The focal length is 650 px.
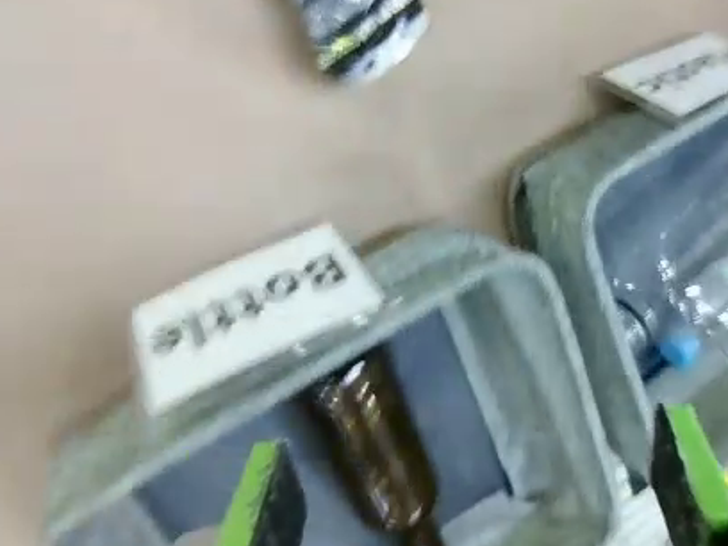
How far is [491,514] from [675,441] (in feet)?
1.082

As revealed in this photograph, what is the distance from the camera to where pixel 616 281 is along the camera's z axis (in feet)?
1.375

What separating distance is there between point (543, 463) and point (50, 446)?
0.306 metres

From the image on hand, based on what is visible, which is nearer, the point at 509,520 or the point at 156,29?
the point at 156,29

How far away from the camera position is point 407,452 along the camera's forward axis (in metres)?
0.348

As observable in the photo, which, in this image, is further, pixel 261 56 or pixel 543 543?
pixel 543 543

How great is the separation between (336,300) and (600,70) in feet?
0.800

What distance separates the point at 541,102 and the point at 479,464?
0.240 m

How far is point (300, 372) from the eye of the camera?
0.275 meters

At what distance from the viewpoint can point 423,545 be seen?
37.9cm

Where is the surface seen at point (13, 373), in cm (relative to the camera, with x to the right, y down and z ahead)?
(-18.4, 5.1, 30.1)

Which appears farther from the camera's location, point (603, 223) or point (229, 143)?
point (603, 223)

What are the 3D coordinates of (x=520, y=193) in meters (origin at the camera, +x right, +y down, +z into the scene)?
(0.092, -0.048, 0.375)

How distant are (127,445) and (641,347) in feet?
1.125

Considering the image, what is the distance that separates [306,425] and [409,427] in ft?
0.195

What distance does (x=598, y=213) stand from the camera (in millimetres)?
400

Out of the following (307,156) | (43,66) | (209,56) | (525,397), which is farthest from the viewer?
(525,397)

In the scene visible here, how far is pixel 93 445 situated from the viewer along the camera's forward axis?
28.8 cm

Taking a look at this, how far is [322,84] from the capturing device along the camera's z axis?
13.05 inches

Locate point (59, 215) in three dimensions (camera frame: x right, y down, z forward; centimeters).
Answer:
(-15.1, -2.8, 29.7)

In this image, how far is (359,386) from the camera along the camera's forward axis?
0.324 m

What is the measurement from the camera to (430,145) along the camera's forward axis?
361 millimetres

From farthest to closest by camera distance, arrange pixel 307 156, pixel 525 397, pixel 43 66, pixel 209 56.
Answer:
pixel 525 397, pixel 307 156, pixel 209 56, pixel 43 66
